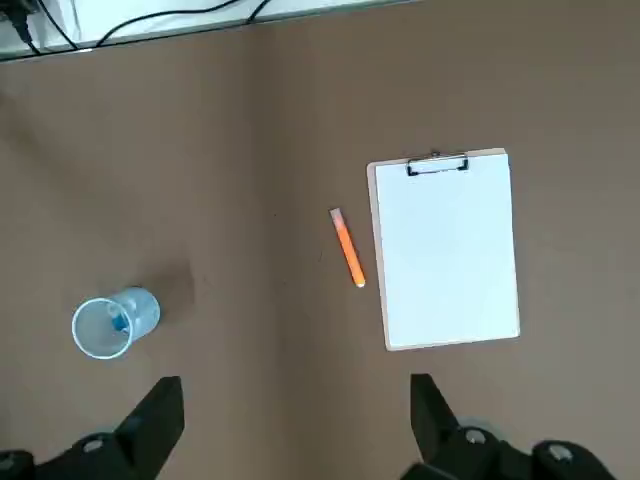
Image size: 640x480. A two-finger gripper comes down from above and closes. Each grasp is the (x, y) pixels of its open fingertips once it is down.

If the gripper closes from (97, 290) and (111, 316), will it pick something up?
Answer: Yes

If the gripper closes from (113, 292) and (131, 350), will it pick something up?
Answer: Yes

